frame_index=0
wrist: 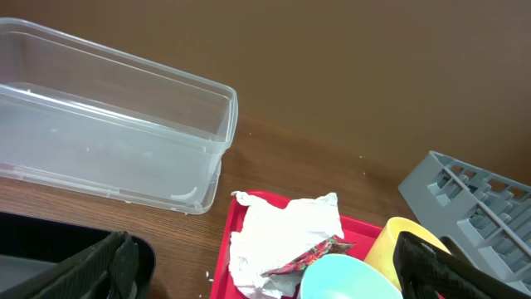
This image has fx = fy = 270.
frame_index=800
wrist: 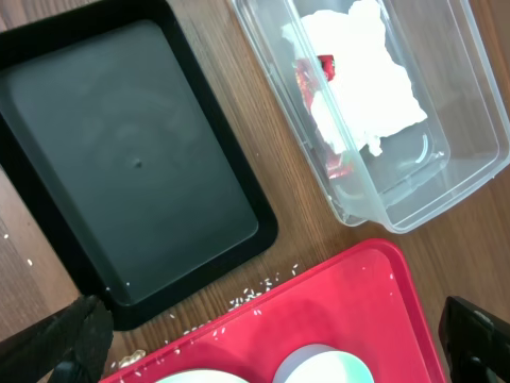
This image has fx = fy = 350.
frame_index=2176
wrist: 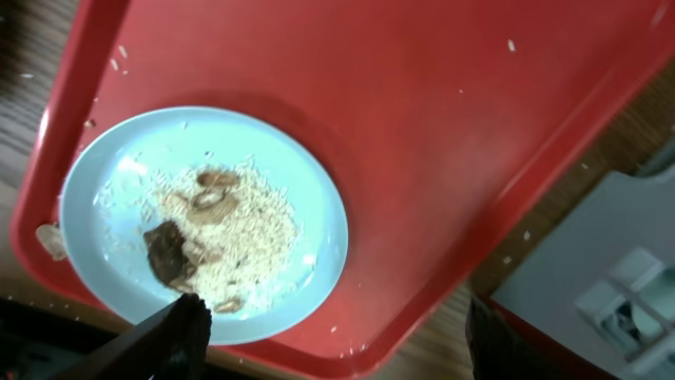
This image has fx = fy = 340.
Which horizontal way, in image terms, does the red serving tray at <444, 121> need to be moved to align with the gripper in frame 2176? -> left
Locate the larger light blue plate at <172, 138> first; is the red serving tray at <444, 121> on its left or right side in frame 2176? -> right
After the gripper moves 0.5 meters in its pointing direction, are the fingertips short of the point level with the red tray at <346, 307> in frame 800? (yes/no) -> no
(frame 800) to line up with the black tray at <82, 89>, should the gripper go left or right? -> left
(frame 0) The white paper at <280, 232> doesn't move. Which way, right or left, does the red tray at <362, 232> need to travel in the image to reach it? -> left
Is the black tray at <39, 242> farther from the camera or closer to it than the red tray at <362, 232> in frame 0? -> closer
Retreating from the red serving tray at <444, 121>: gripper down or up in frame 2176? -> down
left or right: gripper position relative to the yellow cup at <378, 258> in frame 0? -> left
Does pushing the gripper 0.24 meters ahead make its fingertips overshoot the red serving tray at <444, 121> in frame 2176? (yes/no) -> yes
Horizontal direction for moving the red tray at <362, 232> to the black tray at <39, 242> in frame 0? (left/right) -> left
